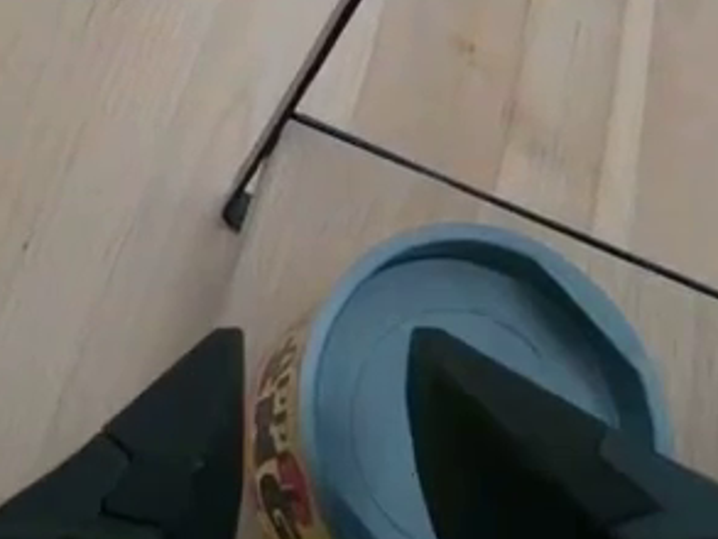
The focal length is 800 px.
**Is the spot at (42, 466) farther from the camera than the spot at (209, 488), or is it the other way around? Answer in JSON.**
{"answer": "spot at (42, 466)"}

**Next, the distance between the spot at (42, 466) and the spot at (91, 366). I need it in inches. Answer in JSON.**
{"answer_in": 1.0}

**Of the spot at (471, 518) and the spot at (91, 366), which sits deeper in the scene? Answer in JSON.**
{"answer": "spot at (91, 366)"}

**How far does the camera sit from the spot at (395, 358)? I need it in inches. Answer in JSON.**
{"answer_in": 5.0}

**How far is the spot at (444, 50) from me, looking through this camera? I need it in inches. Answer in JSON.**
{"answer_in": 9.9}

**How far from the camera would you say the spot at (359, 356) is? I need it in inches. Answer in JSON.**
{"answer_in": 4.9}

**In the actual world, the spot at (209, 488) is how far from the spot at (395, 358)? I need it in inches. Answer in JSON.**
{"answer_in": 2.2}

